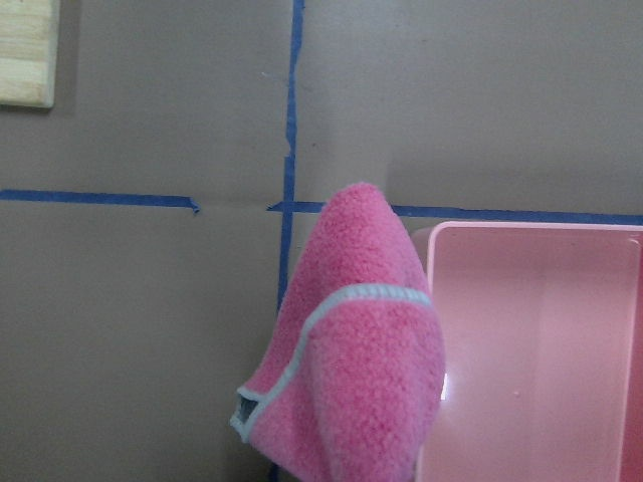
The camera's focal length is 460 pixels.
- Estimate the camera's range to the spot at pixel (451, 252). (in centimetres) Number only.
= 43.7
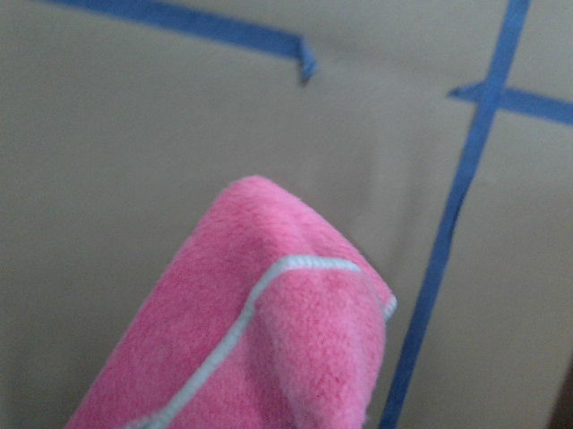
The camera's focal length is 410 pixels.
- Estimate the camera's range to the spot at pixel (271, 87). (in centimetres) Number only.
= 17.1
